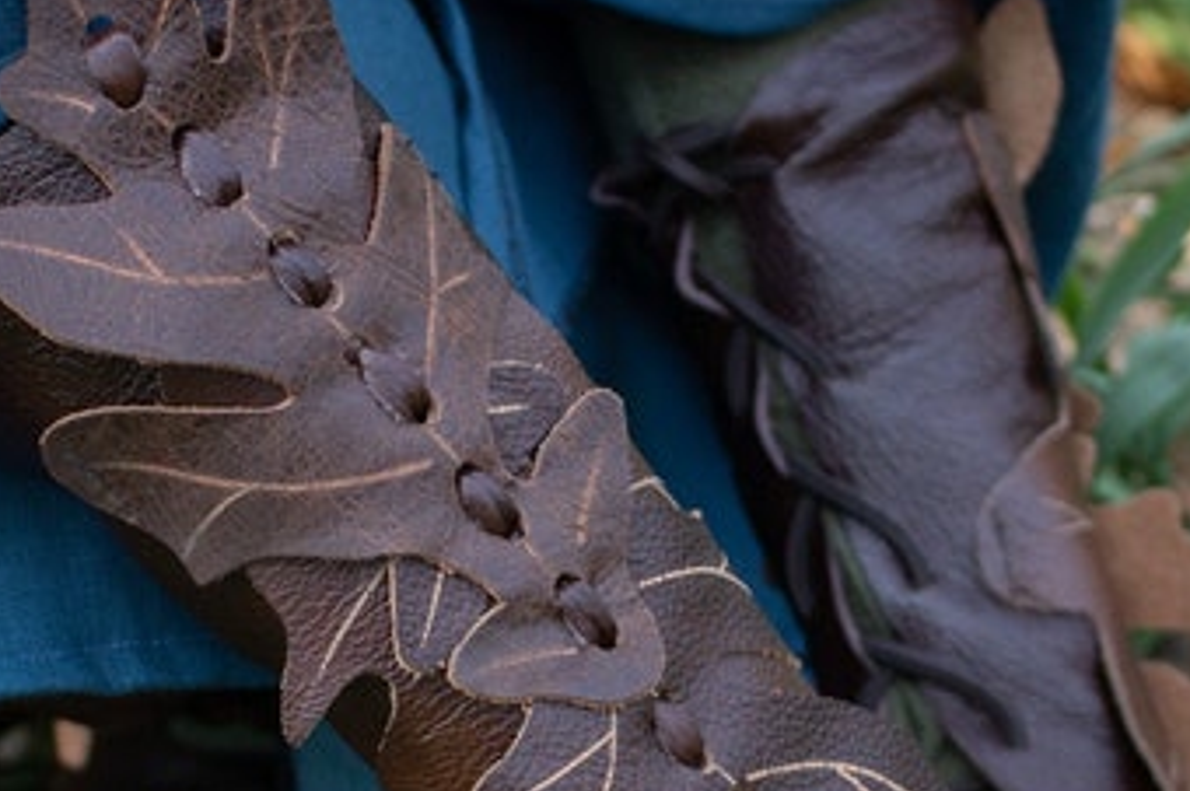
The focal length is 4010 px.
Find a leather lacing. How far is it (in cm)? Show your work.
Position in the image: (768, 393)
Edge pixels: (649, 141), (1006, 743)
Size in pixels = √((1006 − 649)² + (743 − 141)²) = 700 px
Real size ≈ 13.8 cm
Depth = focal length × real size / size in pixels = 4010 × 13.8 / 700 = 79.1 cm
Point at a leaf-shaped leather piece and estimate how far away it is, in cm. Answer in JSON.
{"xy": [467, 582], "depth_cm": 66.3}
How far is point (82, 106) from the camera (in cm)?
66.6
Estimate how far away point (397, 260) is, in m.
0.675
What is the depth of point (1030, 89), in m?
0.834
